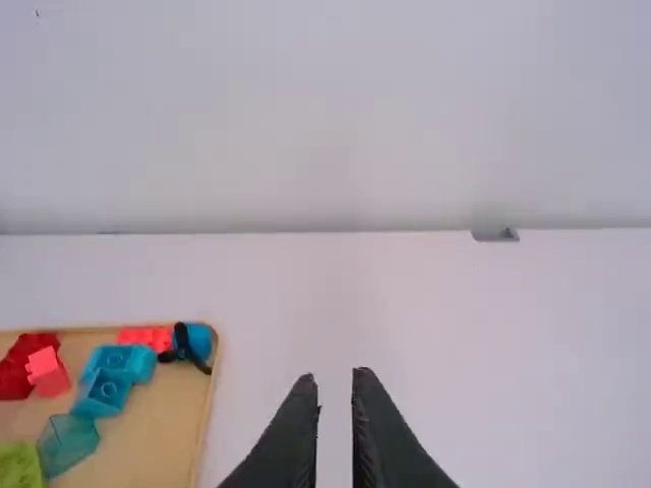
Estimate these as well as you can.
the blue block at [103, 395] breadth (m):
0.039
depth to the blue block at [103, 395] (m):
0.341
